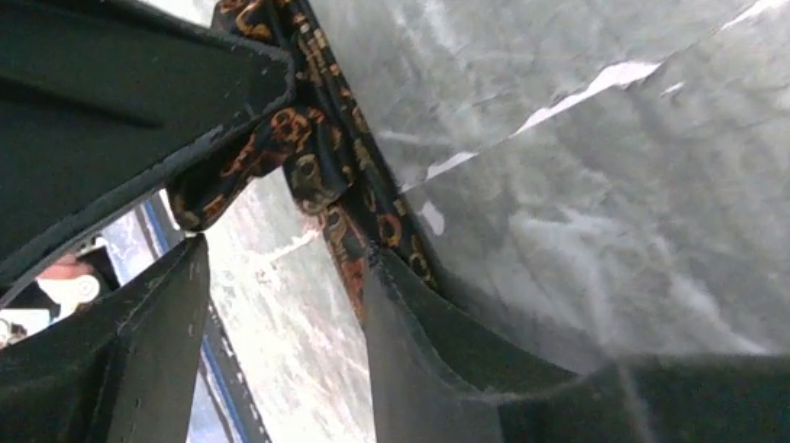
### Along the approach vector, what's the offset from the TCP to the cloth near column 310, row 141?
approx. 2.2 centimetres

